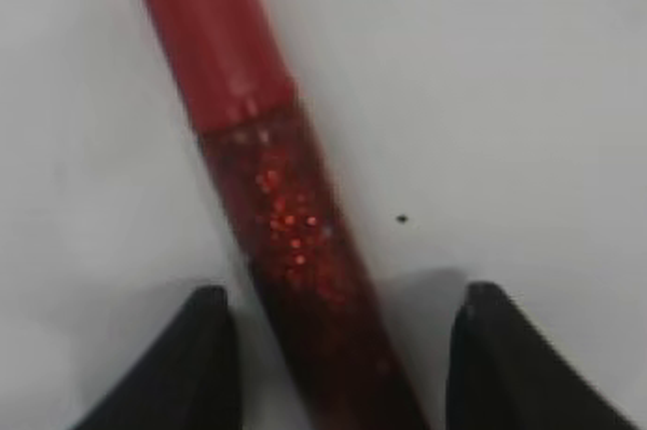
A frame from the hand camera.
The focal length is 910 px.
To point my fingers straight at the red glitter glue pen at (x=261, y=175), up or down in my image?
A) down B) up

B) up

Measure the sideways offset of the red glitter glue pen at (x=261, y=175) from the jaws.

0.9 centimetres left.

